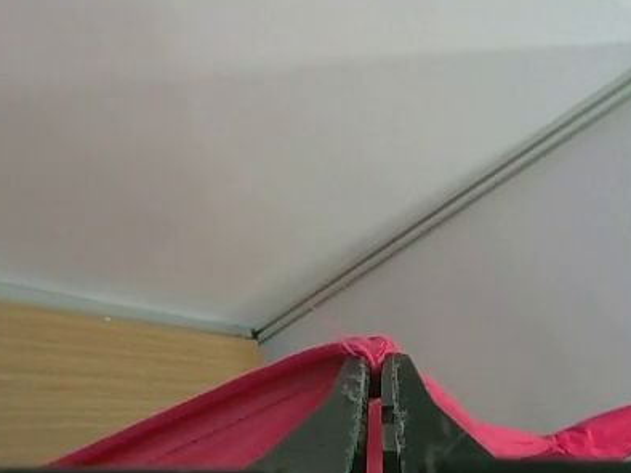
Question: At what distance from the camera does the spot at (575, 226) appear, in millimeters? Leave out the unit.
Answer: 943

Question: Distance from camera to the spot at (487, 222) minus distance to the spot at (58, 435): what is it, in millimeters? Leave out the unit.
Answer: 248

Question: So which is further, the spot at (313, 135) or the spot at (308, 246)?
Answer: spot at (308, 246)

Question: I want to know how far the spot at (175, 263) is from the camera. Answer in millimeters. Leave out the unit.
Answer: 991

Question: is the spot at (109, 305) further away than 500 mm from cam
True or false?
Answer: true

Question: What's the distance between the spot at (308, 246) and the spot at (109, 305), in millimeters? Leave out the unit.
Answer: 326

Question: For the log: distance between the spot at (58, 435) and the spot at (487, 222), in millimeters? Leave out the unit.
Answer: 701

